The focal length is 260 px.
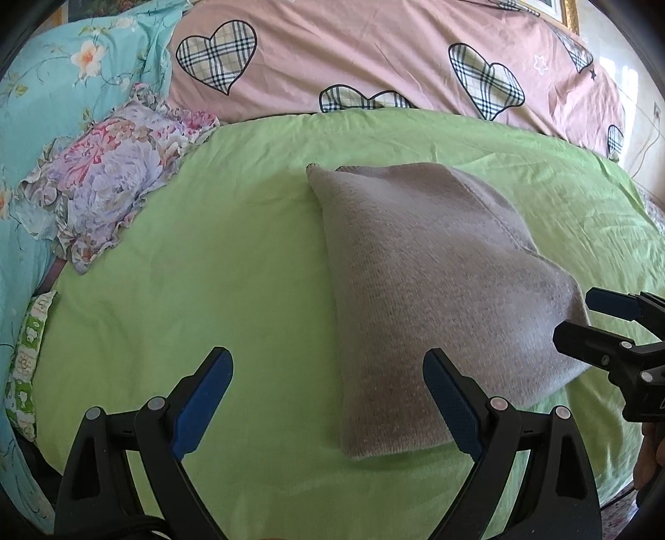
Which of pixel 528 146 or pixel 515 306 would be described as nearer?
pixel 515 306

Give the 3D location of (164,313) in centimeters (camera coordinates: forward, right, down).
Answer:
(22.0, -16.3, 3.5)

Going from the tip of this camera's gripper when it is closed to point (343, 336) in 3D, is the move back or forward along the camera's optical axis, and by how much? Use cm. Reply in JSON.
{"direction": "forward", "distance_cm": 3.4}

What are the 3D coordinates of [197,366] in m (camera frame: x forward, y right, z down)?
(0.184, -0.108, 0.072)

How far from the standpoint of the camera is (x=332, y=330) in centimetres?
19.9

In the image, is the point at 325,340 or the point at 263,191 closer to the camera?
the point at 325,340

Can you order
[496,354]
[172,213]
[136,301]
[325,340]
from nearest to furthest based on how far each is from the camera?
[496,354] < [325,340] < [136,301] < [172,213]

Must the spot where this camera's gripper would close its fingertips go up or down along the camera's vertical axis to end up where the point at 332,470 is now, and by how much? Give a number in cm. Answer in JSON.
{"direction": "down", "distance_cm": 8.7}

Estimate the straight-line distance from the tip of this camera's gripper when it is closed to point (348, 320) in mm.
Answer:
36

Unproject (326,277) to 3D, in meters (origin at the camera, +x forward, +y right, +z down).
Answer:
(0.234, 0.000, -0.002)

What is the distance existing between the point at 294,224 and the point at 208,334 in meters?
0.150

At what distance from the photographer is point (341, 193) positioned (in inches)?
8.96

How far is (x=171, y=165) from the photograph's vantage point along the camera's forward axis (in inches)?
15.94

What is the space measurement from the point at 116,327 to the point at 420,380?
0.287 metres

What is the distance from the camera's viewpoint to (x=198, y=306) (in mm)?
225

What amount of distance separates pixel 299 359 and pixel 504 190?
393mm

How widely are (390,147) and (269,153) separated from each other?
0.659ft

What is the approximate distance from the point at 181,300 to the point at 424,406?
0.233m

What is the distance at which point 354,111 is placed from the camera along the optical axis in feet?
1.469

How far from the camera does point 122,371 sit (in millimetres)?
172

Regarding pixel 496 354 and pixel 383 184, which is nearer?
pixel 496 354

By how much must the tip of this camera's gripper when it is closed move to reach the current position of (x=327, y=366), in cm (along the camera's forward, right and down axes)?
(4.9, 0.0, 2.9)

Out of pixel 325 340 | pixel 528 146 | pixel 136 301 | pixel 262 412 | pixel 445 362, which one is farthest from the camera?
pixel 528 146

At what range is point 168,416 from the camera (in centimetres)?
6.0

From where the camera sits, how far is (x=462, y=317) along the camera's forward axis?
0.143 m

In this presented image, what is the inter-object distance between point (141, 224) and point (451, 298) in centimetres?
42.6

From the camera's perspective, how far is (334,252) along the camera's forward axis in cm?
20.1
